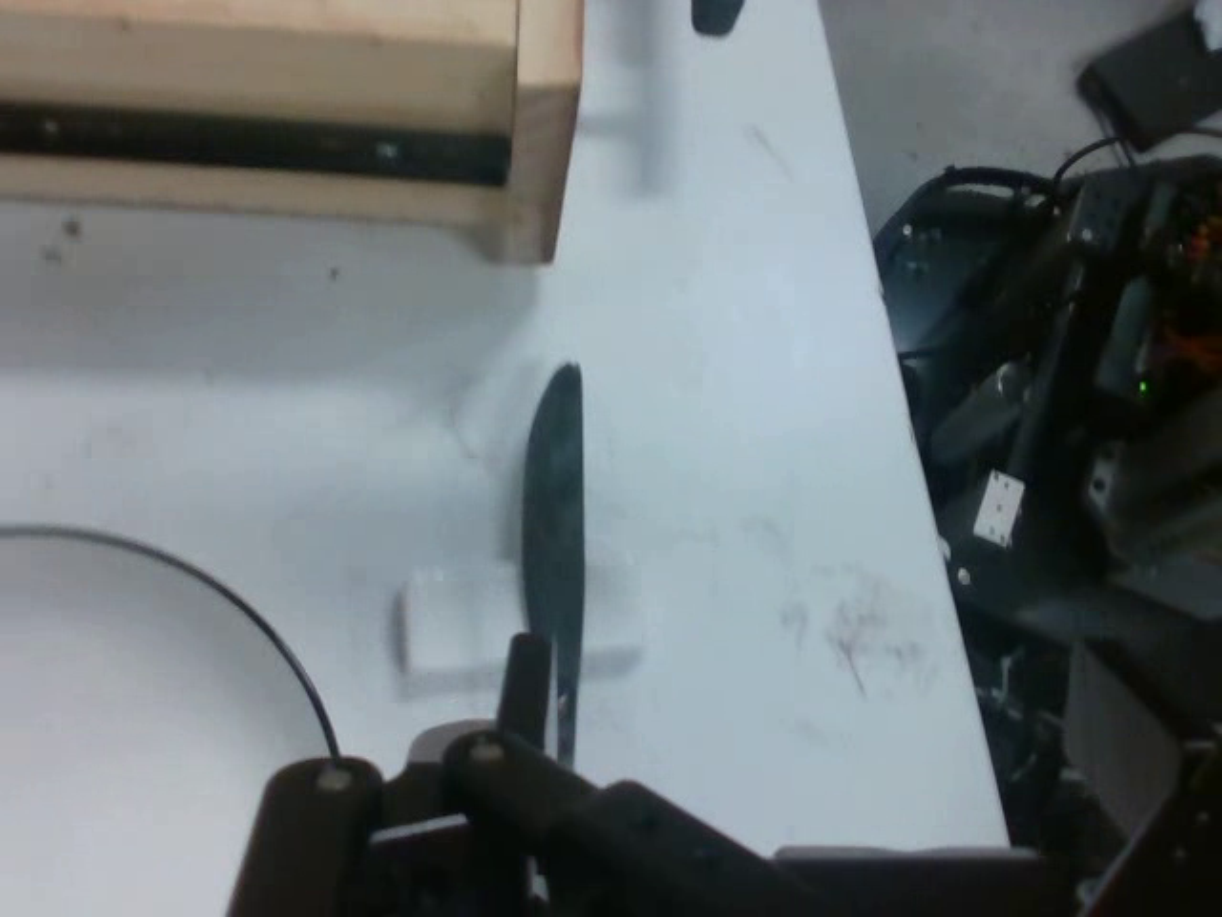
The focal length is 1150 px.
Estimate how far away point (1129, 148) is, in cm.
106.2
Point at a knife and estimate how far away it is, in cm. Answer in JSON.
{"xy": [554, 488], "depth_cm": 33.8}
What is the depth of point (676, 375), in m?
0.380
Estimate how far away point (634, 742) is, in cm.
34.1
